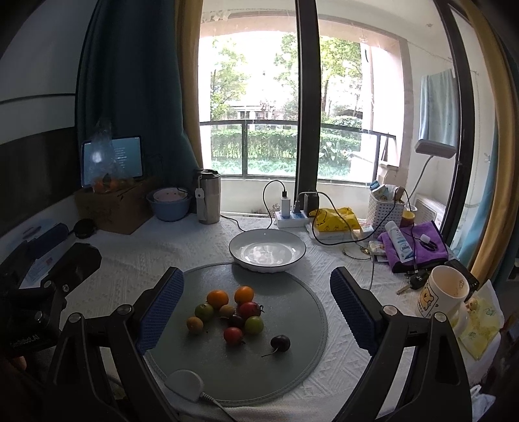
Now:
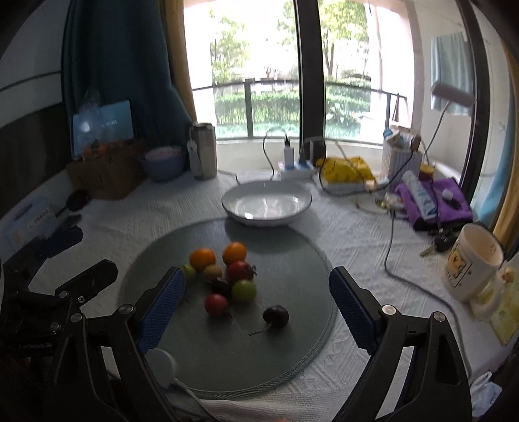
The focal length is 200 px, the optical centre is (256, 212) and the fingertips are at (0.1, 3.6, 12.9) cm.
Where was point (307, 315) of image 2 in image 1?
[304, 343]
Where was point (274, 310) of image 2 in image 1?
[279, 338]
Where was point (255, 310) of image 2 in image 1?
[263, 340]
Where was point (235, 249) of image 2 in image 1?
[244, 291]
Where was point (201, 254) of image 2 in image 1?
[215, 294]
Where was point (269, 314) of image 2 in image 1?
[275, 341]
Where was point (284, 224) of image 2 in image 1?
[283, 270]
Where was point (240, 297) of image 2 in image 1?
[251, 329]
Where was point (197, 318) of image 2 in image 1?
[216, 345]
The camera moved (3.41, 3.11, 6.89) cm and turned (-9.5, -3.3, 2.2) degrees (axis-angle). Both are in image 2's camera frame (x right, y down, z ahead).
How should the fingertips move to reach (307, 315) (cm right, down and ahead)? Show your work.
Match in image 1: (304, 343)
Lens distortion: too large to triangulate
Depth ≈ 20.6 cm
Right of the camera ≈ 6.0 cm
Down from the camera ≈ 12.1 cm
Offset = (right, down, depth) - fingertips = (6.0, 12.1, 20.6) - (0.1, 3.6, 12.9) = (5.9, 8.5, 7.7) cm
Would closing now pinch that exact spot? no
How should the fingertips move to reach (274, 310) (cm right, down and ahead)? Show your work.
Match in image 1: (279, 338)
Lens distortion: too large to triangulate
Depth ≈ 19.4 cm
Right of the camera ≈ 1.9 cm
Down from the camera ≈ 10.4 cm
Offset = (right, down, depth) - fingertips = (1.9, 10.4, 19.4) - (0.1, 3.6, 12.9) = (1.8, 6.8, 6.5) cm
Would closing now pinch that exact spot? no
